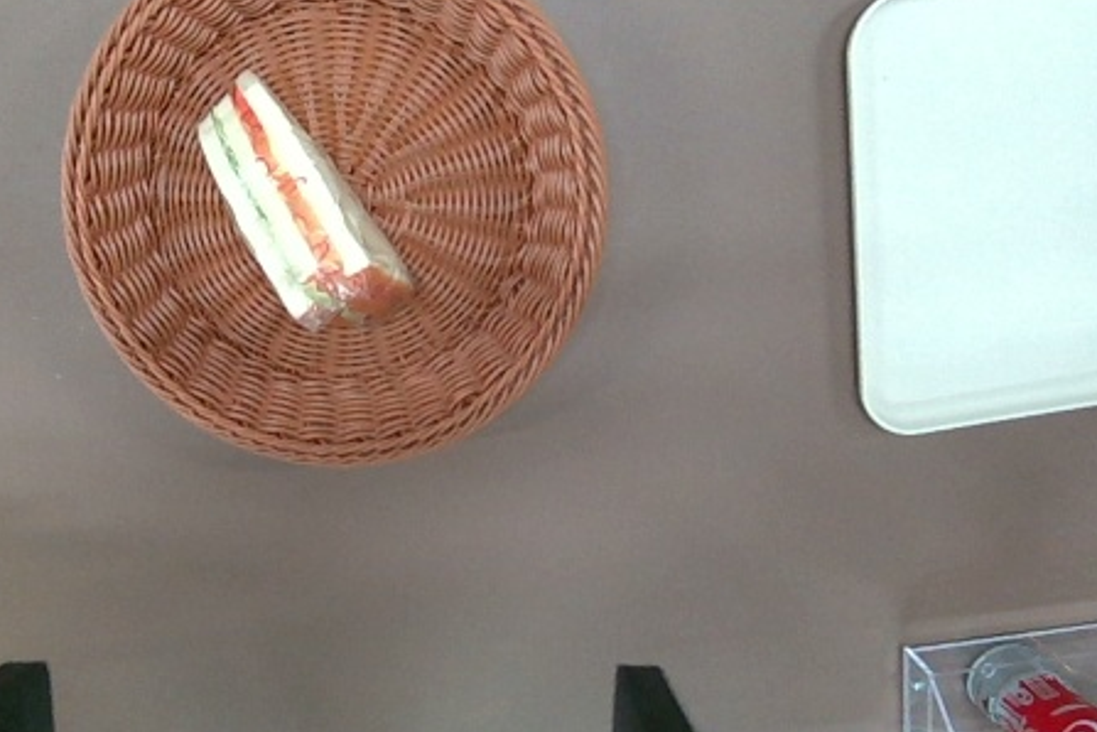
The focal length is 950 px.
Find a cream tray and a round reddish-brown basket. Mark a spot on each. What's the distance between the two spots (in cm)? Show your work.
Cream tray: at (1031, 192), depth ≈ 55.8 cm
Round reddish-brown basket: at (477, 323), depth ≈ 56.8 cm
Offset across the image ≈ 33.6 cm
Depth offset = 56.8 - 55.8 = 1.0 cm
Straight-line distance = √(offset across the image² + depth offset²) = √(33.6² + 1.0²) = 33.6 cm
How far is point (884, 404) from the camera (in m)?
0.593
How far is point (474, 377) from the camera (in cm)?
55.3
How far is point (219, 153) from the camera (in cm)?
50.5
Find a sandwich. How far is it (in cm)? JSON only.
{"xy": [300, 212], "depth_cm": 46.5}
